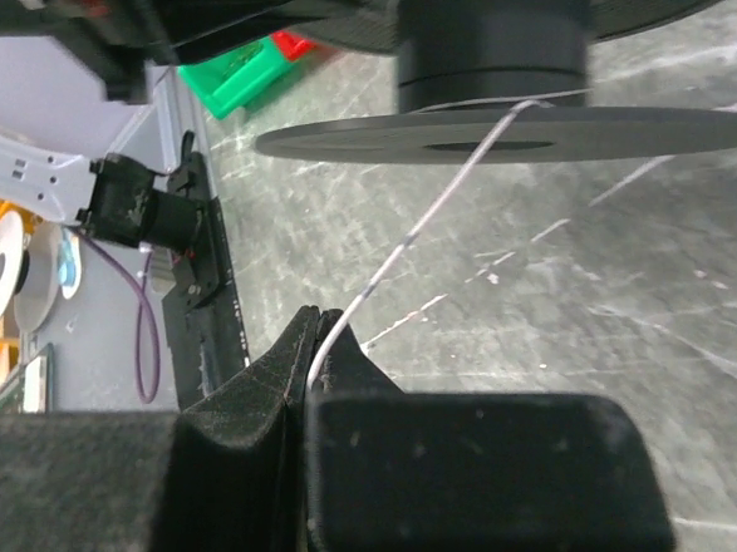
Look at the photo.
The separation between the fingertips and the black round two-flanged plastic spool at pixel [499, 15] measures 12.6 cm.
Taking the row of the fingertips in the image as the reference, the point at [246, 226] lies above it.
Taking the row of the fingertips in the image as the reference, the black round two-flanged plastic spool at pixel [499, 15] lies above it.
